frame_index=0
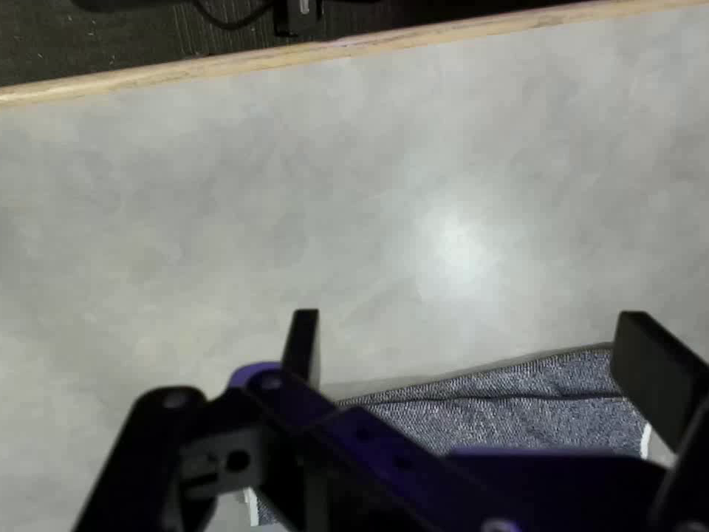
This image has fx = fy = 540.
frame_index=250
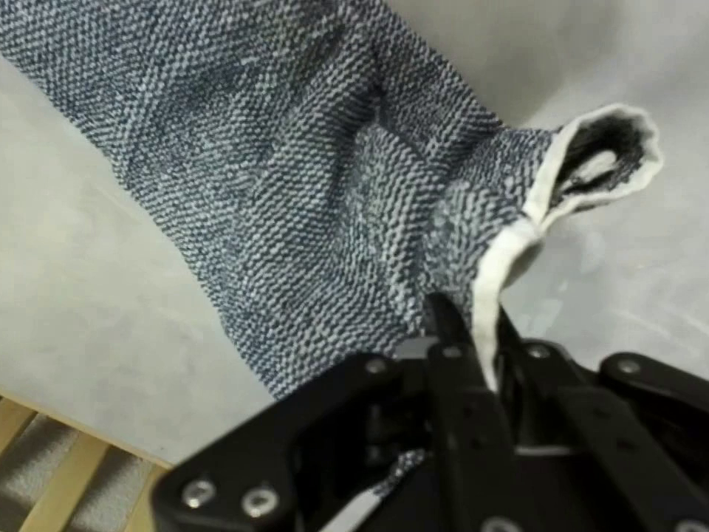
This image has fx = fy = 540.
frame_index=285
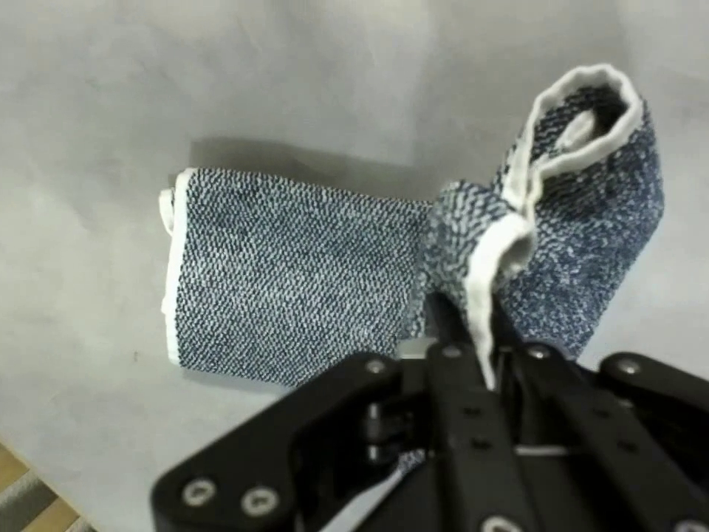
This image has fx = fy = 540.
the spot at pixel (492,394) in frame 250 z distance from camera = 4.1 in
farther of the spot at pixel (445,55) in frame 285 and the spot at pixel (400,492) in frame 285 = the spot at pixel (445,55) in frame 285
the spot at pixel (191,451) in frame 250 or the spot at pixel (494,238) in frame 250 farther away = the spot at pixel (191,451) in frame 250
